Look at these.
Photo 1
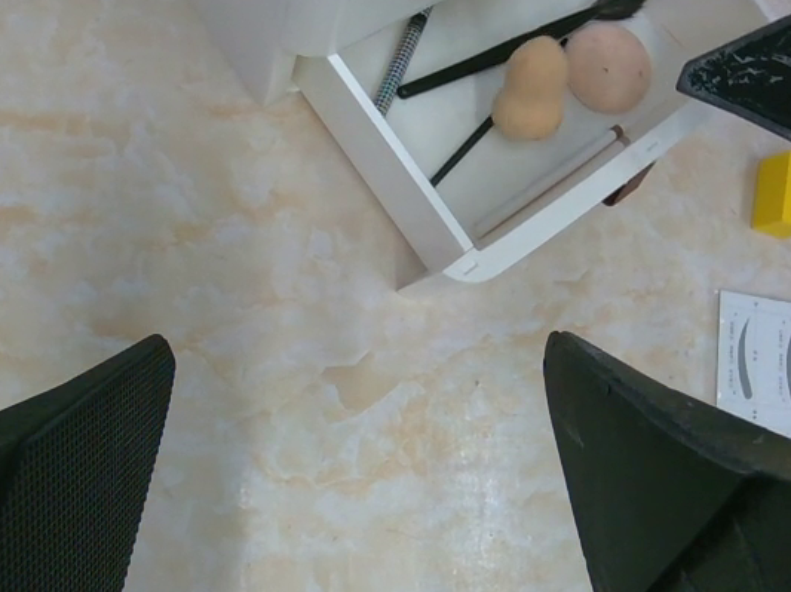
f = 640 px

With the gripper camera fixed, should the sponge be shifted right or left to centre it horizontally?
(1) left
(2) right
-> 1
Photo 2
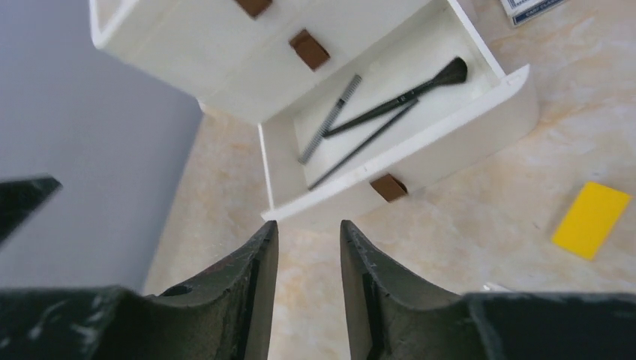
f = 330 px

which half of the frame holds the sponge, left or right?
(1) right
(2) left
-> 1
